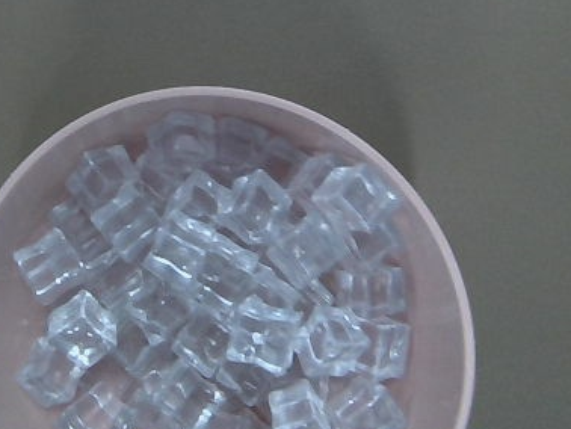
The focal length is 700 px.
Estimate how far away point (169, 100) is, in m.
0.27
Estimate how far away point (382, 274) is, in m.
0.30
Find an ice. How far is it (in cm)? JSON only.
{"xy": [82, 327], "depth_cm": 31.1}
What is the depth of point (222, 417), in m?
0.31
